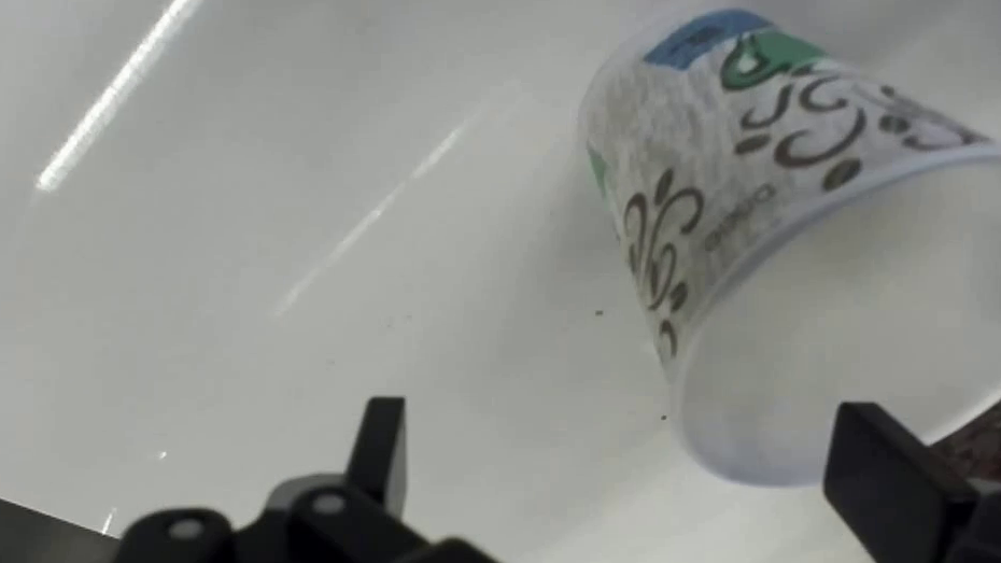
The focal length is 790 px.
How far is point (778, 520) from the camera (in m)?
0.41
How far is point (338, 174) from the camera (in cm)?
23.8
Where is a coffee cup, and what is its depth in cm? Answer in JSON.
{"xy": [797, 198], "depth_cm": 14.0}
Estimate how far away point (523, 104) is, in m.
0.23
